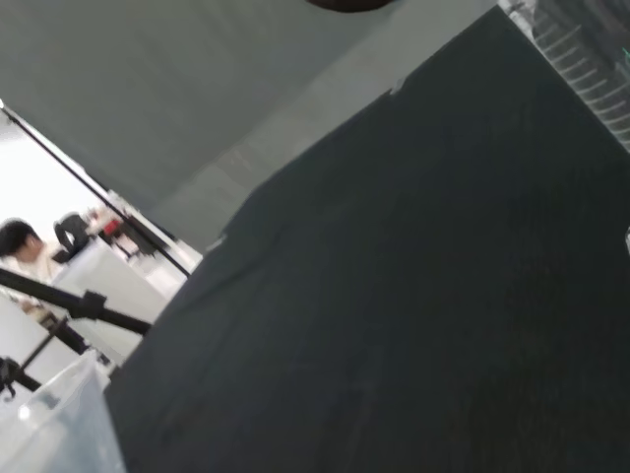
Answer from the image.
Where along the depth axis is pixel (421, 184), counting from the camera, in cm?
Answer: 47.9 centimeters
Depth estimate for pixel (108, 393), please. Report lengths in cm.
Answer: 68.4 centimeters
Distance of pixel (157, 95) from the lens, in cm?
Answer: 184.9 centimeters
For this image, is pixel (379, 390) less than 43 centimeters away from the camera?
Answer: yes
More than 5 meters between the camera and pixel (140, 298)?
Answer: no
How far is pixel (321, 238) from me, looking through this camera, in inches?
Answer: 21.9 inches
